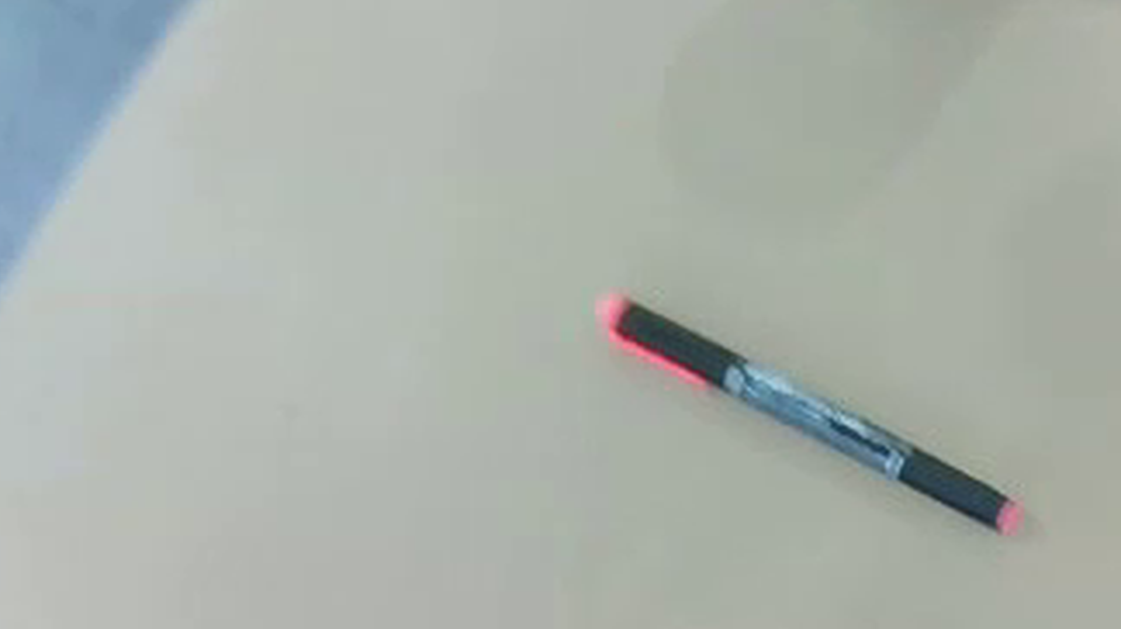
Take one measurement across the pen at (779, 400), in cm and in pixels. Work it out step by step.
Real size ≈ 13.7 cm
Edges: (601, 311), (1019, 520)
Size in the image = √((1019 - 601)² + (520 - 311)²) = 467 px
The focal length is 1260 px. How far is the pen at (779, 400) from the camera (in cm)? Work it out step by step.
Distance from the camera = focal length × real size / size in the image = 1260 × 13.7 / 467 = 37.0 cm
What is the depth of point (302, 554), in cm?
39.4
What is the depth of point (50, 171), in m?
1.826
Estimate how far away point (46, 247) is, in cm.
46.9
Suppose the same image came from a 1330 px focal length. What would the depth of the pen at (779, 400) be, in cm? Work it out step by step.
Distance from the camera = focal length × real size / size in the image = 1330 × 13.7 / 467 = 39.0 cm
